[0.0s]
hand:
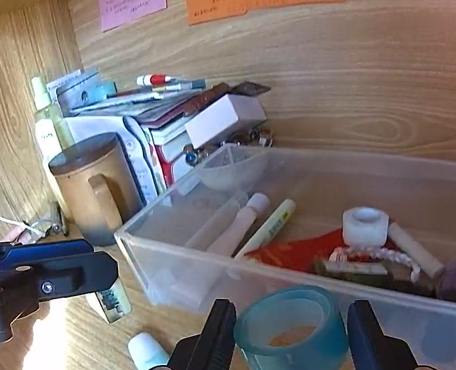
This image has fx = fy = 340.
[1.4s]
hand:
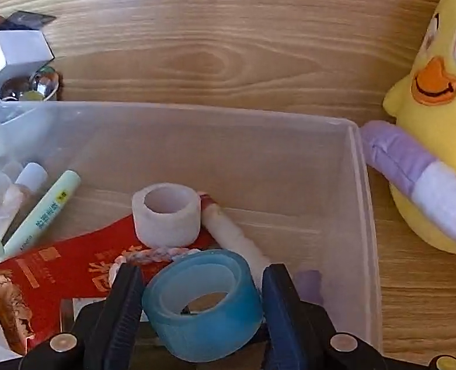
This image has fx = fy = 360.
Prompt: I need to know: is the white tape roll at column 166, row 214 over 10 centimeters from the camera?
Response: Yes.

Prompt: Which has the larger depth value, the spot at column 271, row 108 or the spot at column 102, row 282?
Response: The spot at column 271, row 108.

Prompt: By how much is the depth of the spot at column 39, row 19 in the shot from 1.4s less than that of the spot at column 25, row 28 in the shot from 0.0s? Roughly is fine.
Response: 20 centimeters.

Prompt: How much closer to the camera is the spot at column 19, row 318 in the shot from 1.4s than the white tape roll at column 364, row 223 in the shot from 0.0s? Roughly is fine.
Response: 13 centimeters.

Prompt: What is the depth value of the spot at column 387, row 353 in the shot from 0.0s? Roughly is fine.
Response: Approximately 8 centimeters.

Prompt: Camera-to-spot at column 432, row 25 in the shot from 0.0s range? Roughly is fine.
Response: Approximately 28 centimeters.

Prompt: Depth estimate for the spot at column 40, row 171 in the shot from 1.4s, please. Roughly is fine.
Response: Approximately 25 centimeters.

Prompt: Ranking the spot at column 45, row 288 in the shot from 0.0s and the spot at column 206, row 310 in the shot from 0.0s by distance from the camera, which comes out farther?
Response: The spot at column 206, row 310 in the shot from 0.0s.

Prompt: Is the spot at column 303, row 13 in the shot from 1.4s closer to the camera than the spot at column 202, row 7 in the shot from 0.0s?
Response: Yes.

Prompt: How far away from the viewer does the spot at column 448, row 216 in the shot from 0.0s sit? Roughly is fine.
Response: Approximately 26 centimeters.

